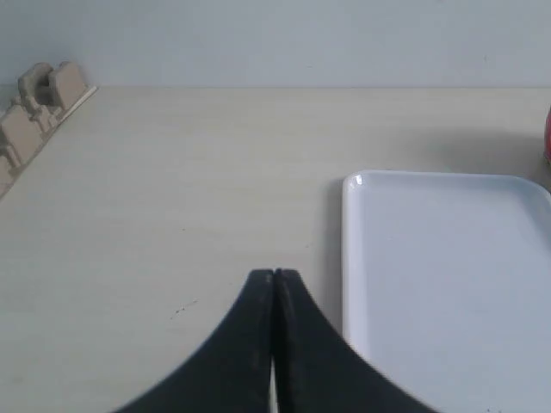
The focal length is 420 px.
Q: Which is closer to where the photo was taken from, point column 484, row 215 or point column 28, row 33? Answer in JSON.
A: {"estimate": "point column 484, row 215"}
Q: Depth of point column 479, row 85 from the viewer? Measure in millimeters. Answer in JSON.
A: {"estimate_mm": 637}
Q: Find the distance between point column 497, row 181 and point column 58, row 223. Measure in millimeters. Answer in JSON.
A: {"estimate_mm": 440}
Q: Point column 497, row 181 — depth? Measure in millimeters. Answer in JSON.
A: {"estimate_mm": 433}
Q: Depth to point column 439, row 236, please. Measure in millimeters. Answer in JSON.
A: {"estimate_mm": 382}
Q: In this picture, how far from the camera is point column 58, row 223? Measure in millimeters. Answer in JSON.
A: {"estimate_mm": 420}
